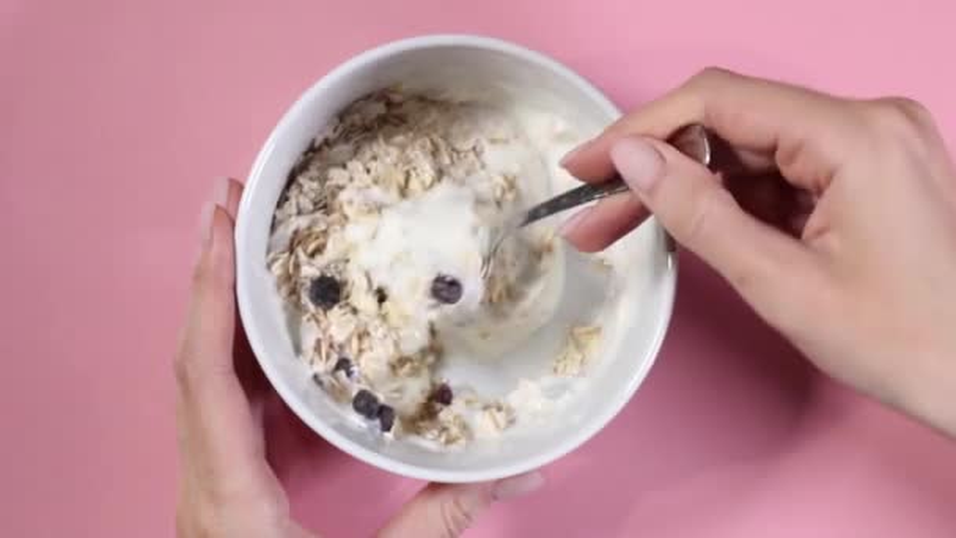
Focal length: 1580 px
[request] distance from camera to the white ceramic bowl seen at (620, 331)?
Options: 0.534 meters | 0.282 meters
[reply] 0.534 meters
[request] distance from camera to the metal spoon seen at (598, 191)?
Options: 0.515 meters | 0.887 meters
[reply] 0.515 meters
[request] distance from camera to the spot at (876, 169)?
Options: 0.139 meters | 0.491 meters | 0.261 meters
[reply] 0.491 meters
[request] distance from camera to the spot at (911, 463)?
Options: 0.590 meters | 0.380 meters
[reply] 0.590 meters
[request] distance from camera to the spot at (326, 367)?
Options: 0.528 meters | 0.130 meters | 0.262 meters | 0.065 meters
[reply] 0.528 meters
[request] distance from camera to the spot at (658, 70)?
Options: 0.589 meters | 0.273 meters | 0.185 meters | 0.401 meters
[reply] 0.589 meters
